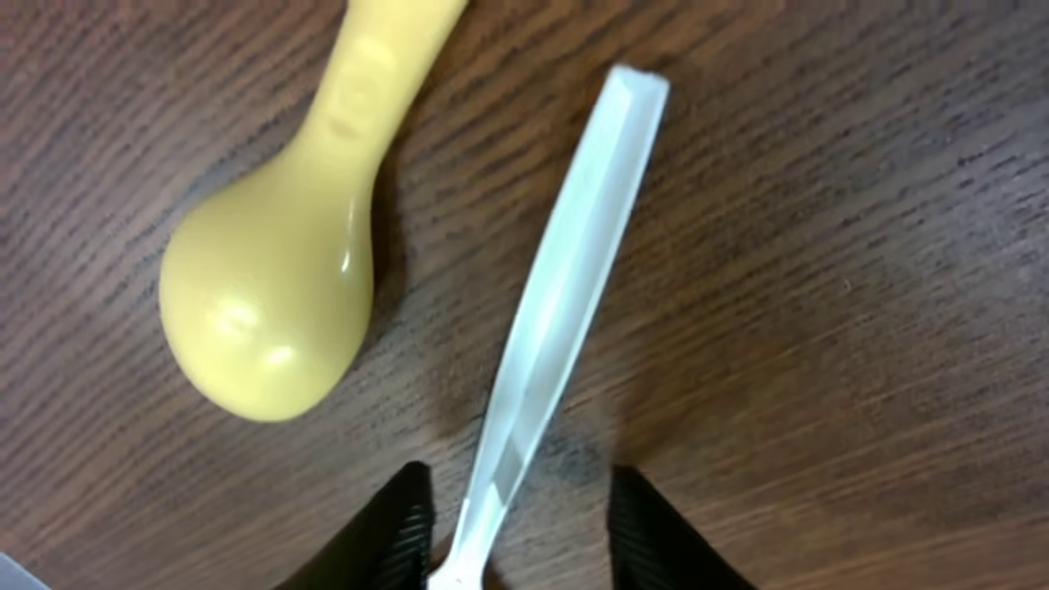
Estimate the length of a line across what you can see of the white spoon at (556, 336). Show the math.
Real size ≈ 1.1 cm
Opposite edges: (515, 322), (580, 345)
Size in pixels = √((580 - 515)² + (345 - 322)²) = 69 px
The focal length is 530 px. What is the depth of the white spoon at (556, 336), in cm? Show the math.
Depth = focal length · real size / size in pixels = 530 · 1.1 / 69 = 8.4 cm
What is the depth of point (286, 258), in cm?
7.9
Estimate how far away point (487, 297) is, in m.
0.089
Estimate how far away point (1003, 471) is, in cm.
9.2
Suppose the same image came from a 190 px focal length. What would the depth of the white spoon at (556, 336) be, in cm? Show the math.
Depth = focal length · real size / size in pixels = 190 · 1.1 / 69 = 3.0 cm
